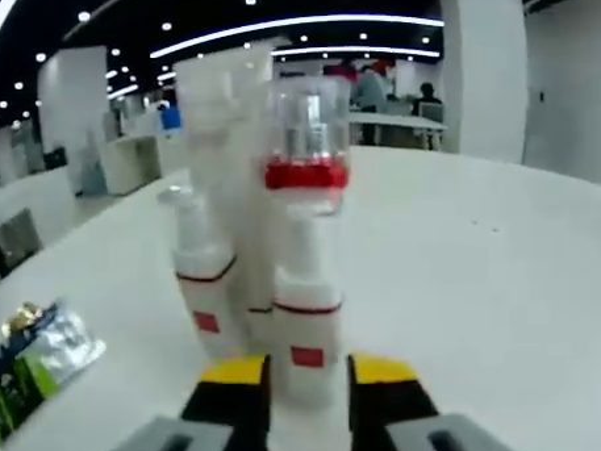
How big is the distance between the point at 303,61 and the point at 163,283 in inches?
230.05

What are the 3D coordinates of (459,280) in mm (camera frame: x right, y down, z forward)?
(157, 54, 235)

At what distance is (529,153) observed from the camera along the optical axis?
2.25 meters

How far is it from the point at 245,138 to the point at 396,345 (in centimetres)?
16.8

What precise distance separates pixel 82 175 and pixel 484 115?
17.068 ft

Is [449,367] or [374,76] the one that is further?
[374,76]

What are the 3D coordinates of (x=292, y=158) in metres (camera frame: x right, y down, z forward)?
(-0.003, -0.029, 0.116)

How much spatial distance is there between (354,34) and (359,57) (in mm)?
496

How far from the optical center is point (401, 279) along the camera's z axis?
0.25 m

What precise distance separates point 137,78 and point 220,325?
19.814 feet

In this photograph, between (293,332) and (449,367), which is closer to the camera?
(293,332)

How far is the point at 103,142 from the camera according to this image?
10.426 feet

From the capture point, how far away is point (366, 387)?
8.0cm

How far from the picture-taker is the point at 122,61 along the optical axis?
386.5 cm

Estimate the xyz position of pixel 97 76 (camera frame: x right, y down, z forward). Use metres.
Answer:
(-3.334, -2.463, 3.104)

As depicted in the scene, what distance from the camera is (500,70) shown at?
5.348 ft

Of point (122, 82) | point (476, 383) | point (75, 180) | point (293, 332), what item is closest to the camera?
point (293, 332)

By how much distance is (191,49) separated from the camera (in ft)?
15.01

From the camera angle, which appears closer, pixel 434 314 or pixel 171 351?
pixel 171 351

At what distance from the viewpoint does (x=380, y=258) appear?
283mm

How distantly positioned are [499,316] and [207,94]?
0.883ft

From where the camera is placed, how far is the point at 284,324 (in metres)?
0.11

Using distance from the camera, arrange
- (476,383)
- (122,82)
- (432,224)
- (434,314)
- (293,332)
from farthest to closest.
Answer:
(122,82)
(432,224)
(434,314)
(476,383)
(293,332)
